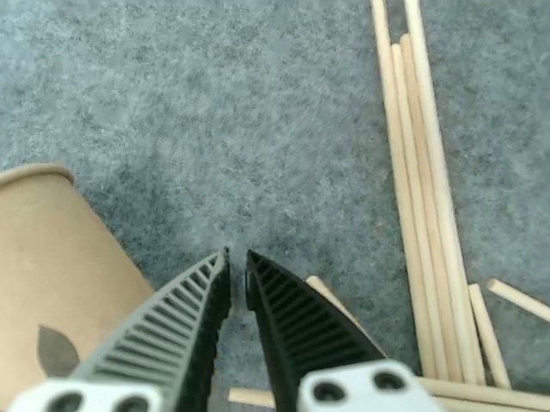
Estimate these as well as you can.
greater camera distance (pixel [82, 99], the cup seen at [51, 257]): Pixel [82, 99]
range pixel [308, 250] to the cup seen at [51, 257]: 3.9 inches
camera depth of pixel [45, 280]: 3.9 inches
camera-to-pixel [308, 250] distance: 6.7 inches
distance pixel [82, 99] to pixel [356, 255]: 5.5 inches
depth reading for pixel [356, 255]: 6.7 inches
